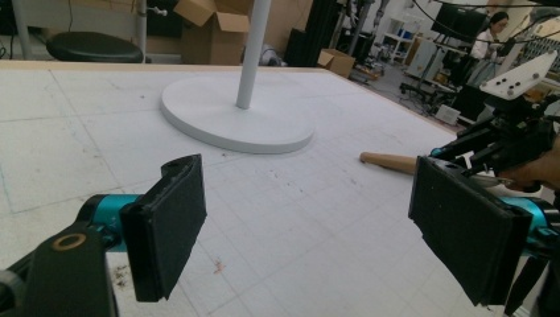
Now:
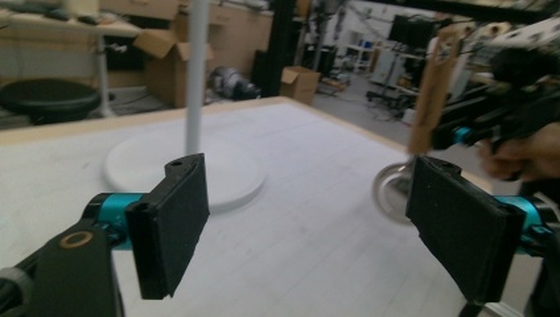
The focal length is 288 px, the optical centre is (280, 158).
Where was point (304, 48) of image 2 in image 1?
[341, 32]
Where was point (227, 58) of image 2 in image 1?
hidden
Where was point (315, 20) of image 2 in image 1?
[356, 3]
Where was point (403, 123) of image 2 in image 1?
[436, 119]
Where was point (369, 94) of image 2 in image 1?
[403, 86]
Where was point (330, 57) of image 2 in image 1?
[367, 44]
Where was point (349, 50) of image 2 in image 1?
[386, 39]
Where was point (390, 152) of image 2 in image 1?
[434, 129]
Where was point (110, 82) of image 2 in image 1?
[147, 46]
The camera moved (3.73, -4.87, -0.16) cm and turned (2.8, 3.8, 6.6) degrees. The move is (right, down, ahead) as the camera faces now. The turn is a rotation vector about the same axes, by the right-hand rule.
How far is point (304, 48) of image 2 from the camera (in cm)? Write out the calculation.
Match in image 1: (341, 32)
Lens distortion: small
With the camera's turn undone = (341, 32) rotated by (-2.8, -3.8, -6.6) degrees = (307, 45)
Shift in x = 307 − 304 = 3 px, too small to triangulate
Estimated depth ≈ 365.6 cm
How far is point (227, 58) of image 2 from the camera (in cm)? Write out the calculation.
Match in image 1: hidden, so can't triangulate
Estimated depth ≈ 308.3 cm
